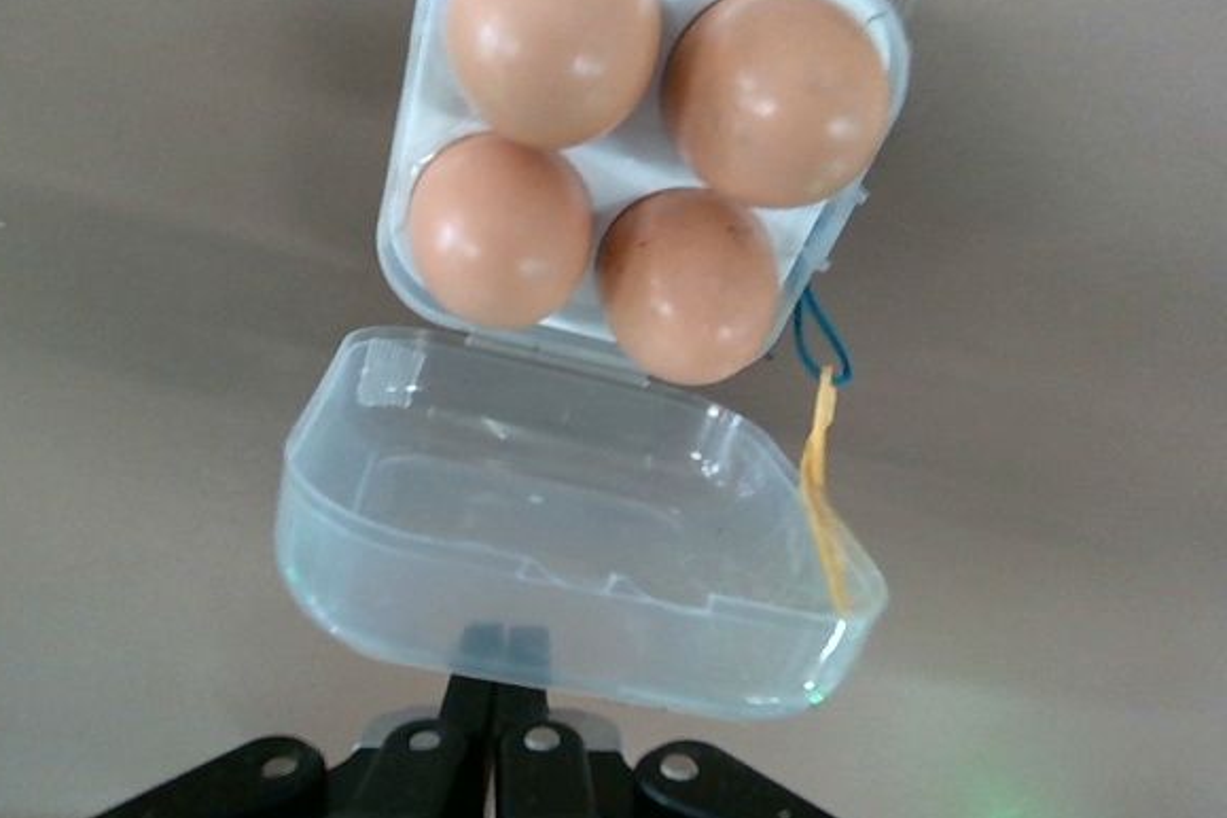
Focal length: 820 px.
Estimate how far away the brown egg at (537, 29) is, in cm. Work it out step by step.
Real span: about 4.1 cm
Edge pixels: (449, 25), (660, 35)
Span in pixels = sqrt((660 - 449)^2 + (35 - 25)^2) = 211 px
Distance from the camera = focal length * real span / span in pixels = 820 * 4.1 / 211 = 15.9 cm
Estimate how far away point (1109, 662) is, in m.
0.353
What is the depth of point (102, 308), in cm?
24.3
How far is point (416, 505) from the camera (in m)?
0.195
